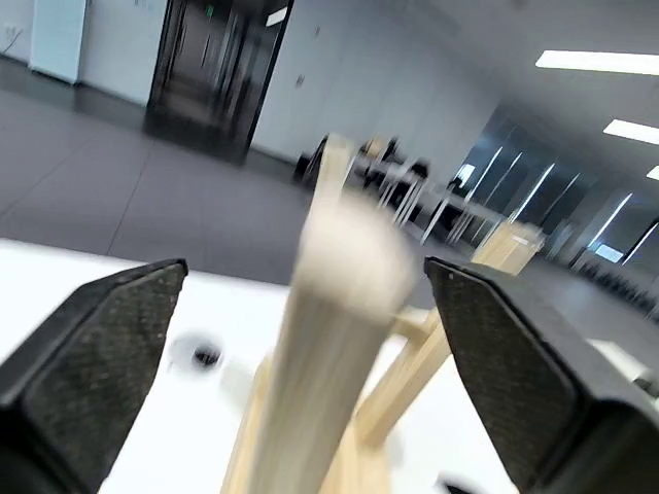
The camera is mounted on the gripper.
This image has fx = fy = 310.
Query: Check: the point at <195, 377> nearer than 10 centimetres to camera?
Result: nope
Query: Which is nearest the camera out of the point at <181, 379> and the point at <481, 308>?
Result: the point at <481, 308>
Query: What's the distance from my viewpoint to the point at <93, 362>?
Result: 6.3 centimetres
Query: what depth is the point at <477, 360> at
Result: 7.4 centimetres
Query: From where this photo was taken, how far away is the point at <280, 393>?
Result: 11.1 centimetres
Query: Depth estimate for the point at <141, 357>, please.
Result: 7.8 centimetres
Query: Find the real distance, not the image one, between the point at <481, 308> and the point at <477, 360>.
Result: 1.3 centimetres
